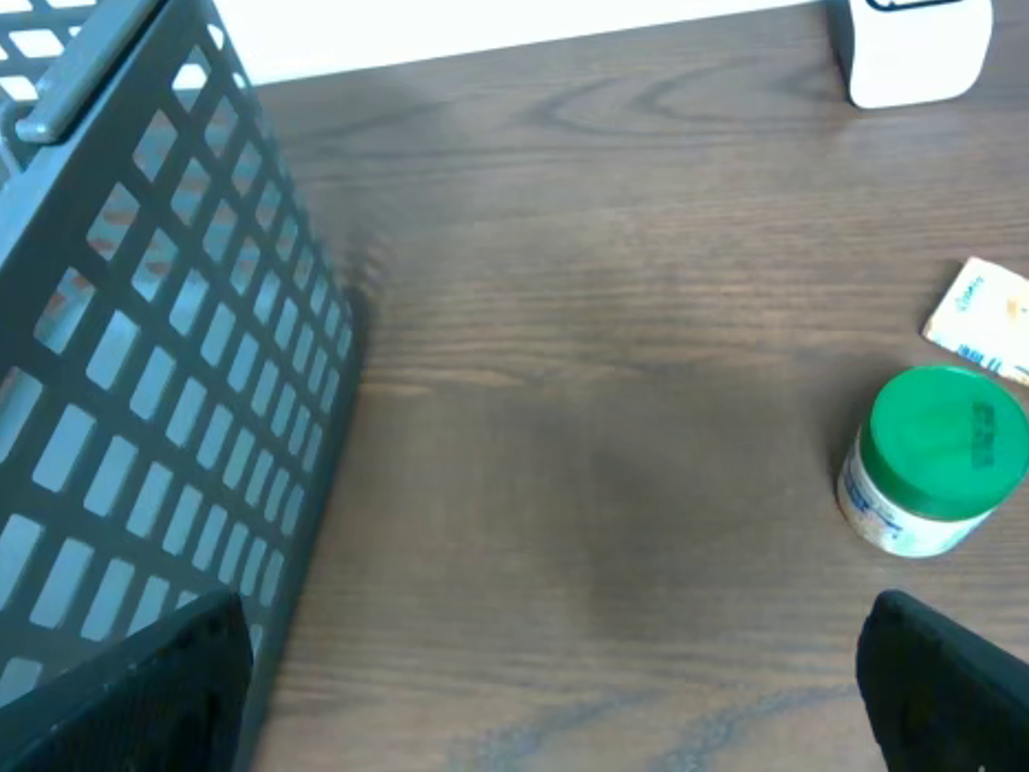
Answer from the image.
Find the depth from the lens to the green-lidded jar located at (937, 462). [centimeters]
30.3
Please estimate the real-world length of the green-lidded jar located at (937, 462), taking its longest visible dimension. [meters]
0.095
